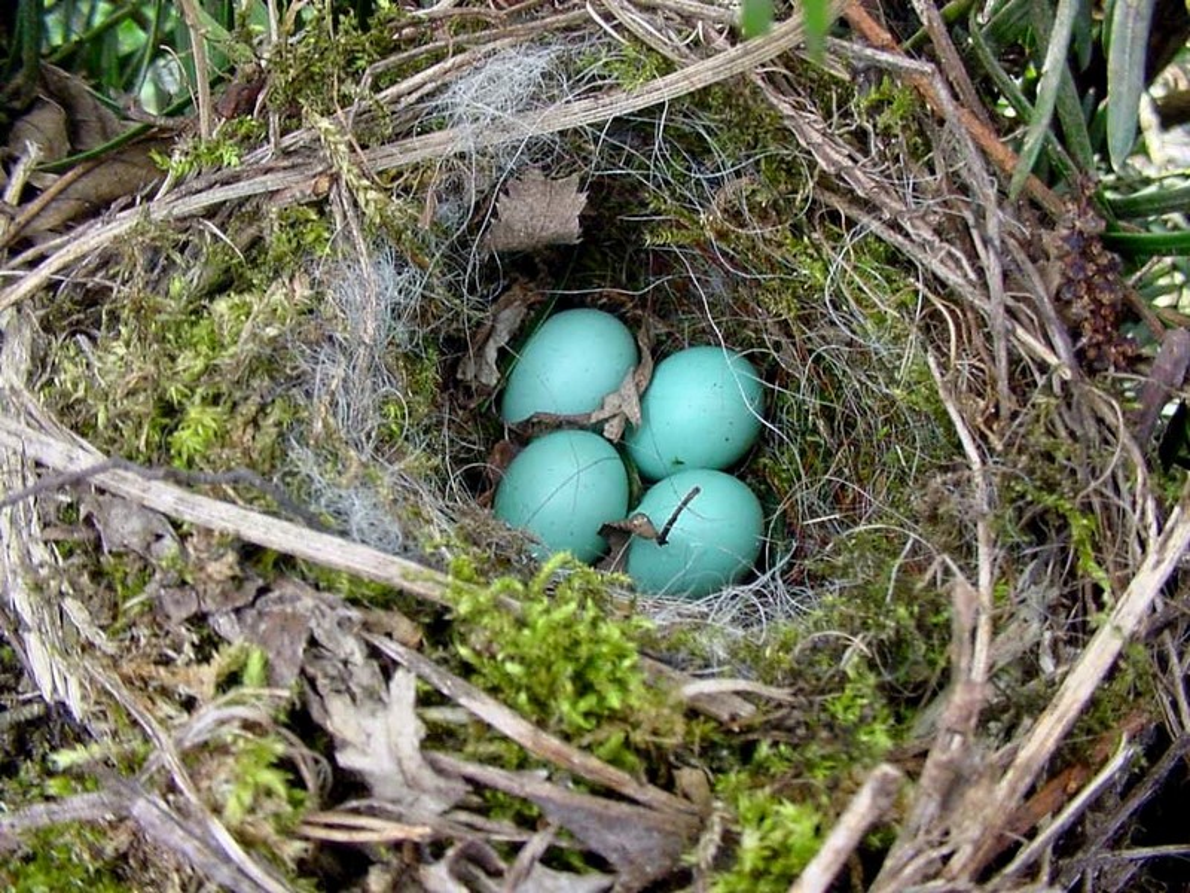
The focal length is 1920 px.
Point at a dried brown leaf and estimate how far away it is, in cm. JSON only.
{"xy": [98, 188], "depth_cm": 23.9}
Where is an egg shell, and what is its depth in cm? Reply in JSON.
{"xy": [568, 365], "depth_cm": 25.8}
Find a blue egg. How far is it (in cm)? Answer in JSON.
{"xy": [696, 535], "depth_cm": 24.5}
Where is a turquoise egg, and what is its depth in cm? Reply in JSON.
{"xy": [696, 413], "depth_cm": 25.4}
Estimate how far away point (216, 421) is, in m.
0.214
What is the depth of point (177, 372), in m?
0.218
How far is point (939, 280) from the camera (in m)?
0.233
